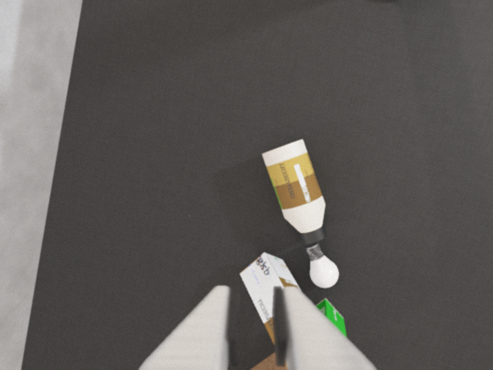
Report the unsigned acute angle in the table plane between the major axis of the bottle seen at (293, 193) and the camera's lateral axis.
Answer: about 70 degrees
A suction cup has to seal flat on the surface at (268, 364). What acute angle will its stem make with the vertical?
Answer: about 77 degrees
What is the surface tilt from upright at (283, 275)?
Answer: about 0 degrees
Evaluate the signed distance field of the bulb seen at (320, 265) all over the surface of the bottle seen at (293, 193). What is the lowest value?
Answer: about 0.3 in
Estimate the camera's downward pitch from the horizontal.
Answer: about 77 degrees
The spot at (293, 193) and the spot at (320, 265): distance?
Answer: about 3.8 in
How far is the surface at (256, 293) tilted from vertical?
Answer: about 52 degrees
